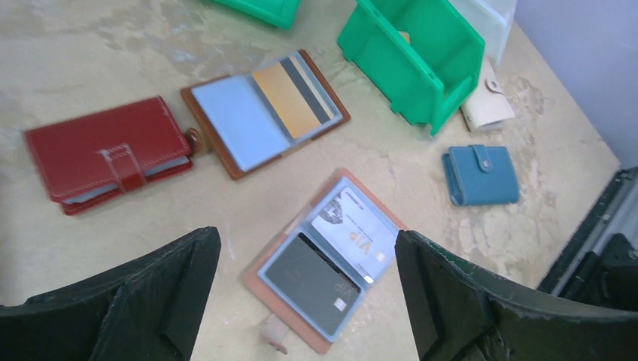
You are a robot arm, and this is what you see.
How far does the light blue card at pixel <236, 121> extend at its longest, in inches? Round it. 4 inches.
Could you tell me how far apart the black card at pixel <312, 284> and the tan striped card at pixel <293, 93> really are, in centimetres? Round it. 20 centimetres.
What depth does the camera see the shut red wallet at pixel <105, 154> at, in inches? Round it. 10 inches.
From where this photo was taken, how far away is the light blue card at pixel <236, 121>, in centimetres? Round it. 32 centimetres.
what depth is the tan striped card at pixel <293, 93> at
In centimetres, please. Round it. 35 centimetres.
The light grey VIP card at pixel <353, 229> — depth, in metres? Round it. 0.33 metres.
